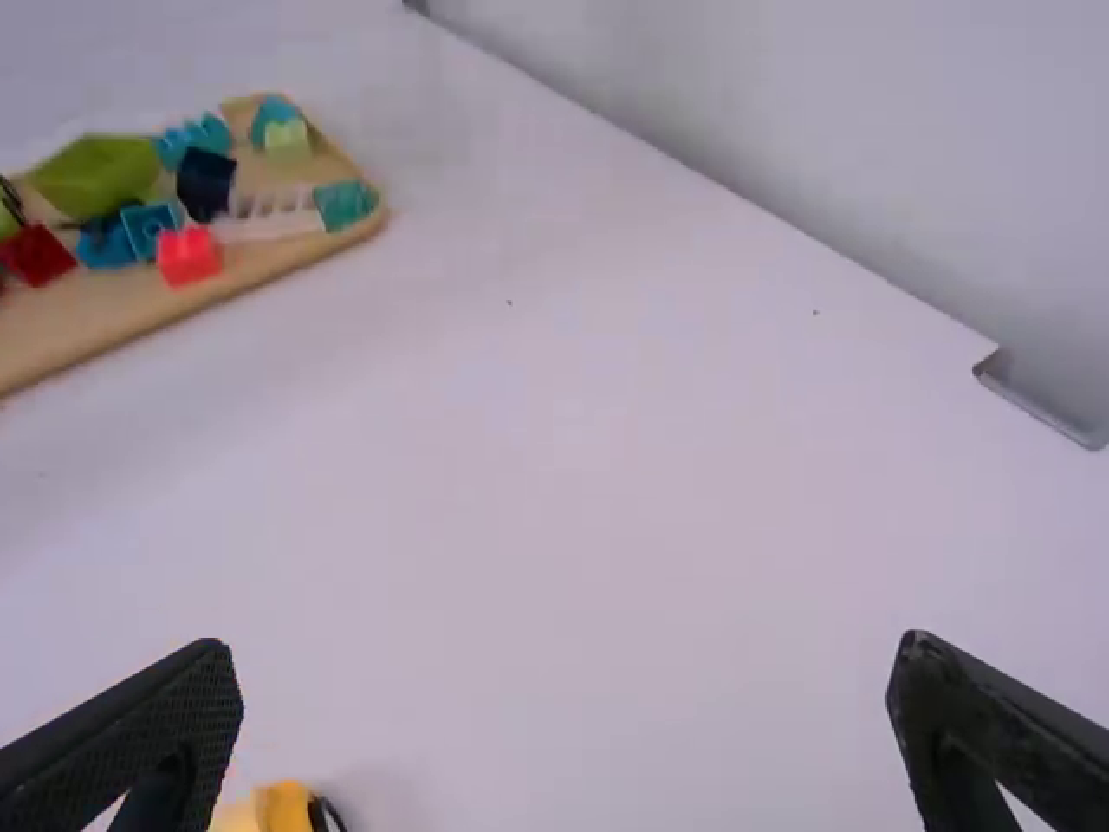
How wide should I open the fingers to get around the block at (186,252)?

approx. 1.4 inches

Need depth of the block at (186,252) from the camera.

approx. 17.0 inches

